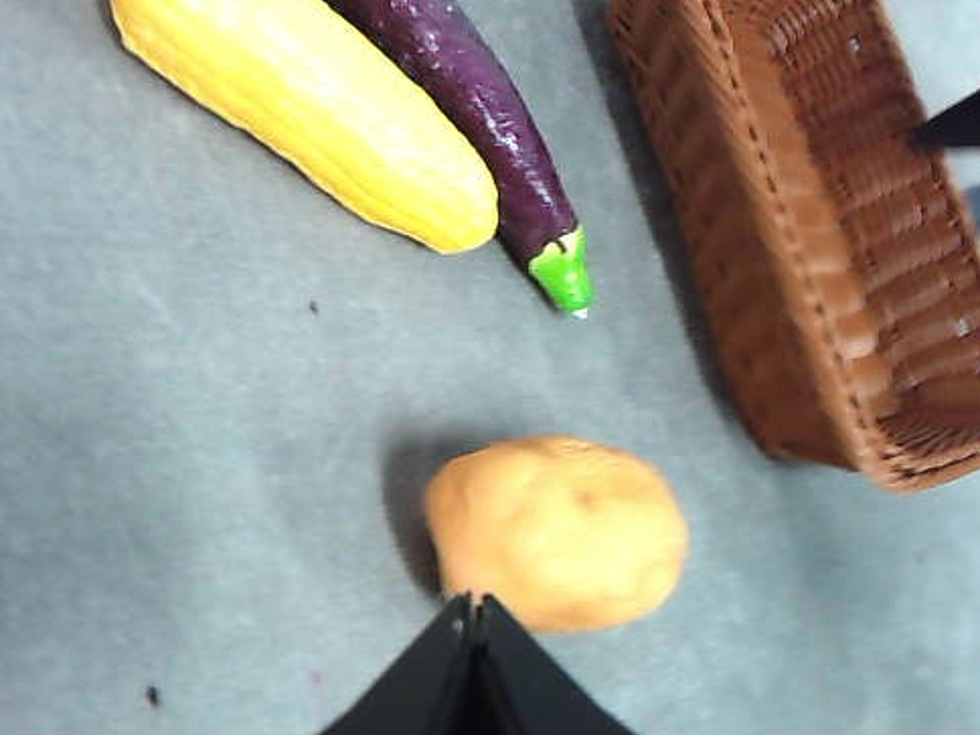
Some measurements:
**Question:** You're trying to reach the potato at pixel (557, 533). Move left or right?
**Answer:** right

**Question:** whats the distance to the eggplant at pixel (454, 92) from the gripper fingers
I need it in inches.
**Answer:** about 9.0 in

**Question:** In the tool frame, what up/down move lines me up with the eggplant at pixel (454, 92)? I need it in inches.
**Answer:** up 2.9 in

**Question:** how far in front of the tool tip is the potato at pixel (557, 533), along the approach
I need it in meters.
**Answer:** about 0.105 m

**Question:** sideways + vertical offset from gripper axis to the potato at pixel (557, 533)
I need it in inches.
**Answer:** right 0.9 in / down 1.5 in

